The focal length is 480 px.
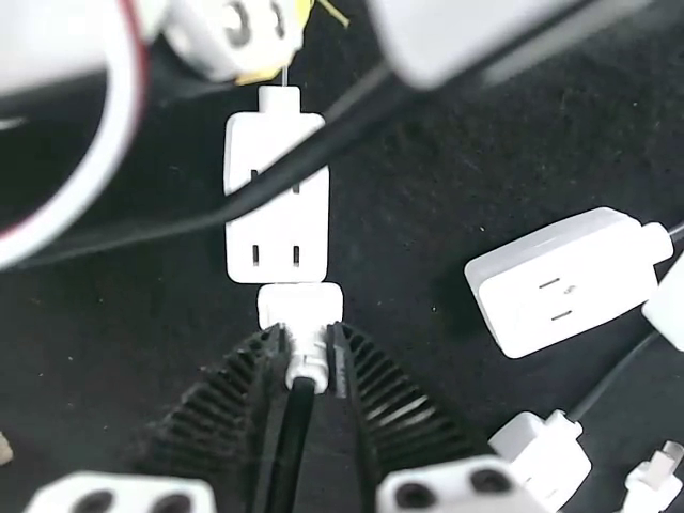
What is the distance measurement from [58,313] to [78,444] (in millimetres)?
69

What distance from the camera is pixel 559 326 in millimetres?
148

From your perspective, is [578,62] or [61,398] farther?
[61,398]

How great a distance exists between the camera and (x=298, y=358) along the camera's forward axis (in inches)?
4.92

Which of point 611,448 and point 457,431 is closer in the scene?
point 457,431

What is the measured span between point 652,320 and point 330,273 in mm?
104

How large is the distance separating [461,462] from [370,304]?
0.093m

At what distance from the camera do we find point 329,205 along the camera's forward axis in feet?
0.503

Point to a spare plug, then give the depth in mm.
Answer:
[540,454], 181 mm

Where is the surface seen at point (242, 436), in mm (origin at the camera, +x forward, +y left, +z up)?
(88, 17, -33)

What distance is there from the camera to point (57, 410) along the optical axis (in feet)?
0.659

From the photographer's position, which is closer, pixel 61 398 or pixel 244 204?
pixel 244 204

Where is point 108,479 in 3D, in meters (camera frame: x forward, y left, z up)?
(0.072, 0.034, -0.034)

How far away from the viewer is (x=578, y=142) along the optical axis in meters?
0.141

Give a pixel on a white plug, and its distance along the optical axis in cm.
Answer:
[300, 308], 13.3 cm

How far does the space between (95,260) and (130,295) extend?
1.7 cm

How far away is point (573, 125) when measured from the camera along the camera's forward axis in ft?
0.455

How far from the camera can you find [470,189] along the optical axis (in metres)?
0.149

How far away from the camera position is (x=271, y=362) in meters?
0.113
